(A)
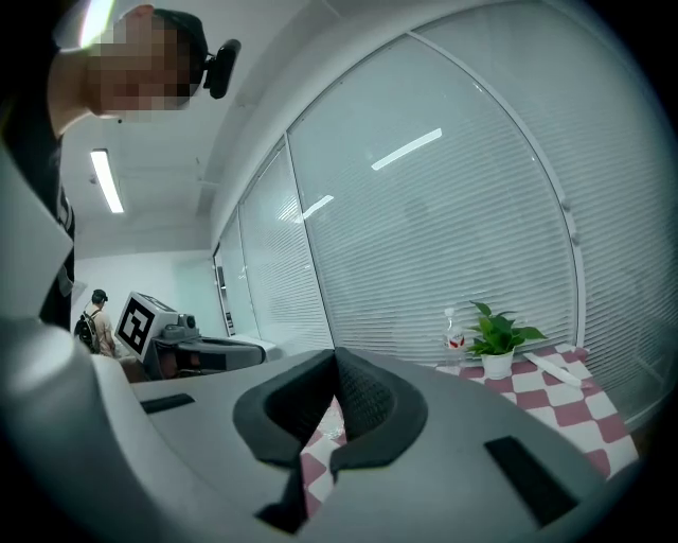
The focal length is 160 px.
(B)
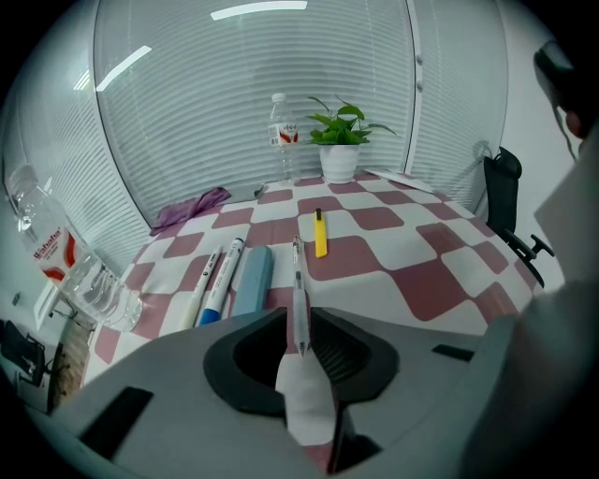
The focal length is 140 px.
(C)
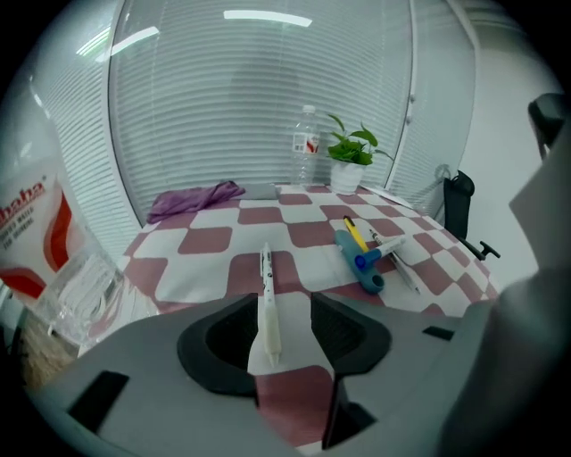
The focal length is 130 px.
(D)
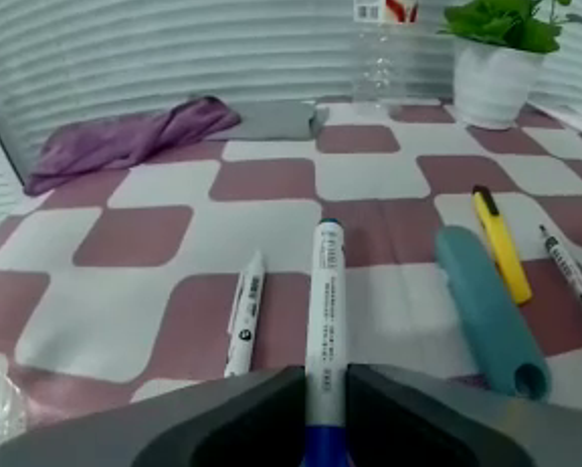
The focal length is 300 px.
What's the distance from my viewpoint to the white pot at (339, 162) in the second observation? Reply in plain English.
Close to 307mm.
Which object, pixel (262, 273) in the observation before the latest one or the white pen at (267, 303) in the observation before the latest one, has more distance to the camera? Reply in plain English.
My answer is pixel (262, 273) in the observation before the latest one.
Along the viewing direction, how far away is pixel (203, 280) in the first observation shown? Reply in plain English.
Somewhere near 2720mm.
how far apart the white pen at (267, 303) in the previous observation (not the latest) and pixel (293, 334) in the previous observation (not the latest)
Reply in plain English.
It comes to 38mm.
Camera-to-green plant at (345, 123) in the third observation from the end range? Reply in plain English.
Roughly 261mm from the viewpoint.
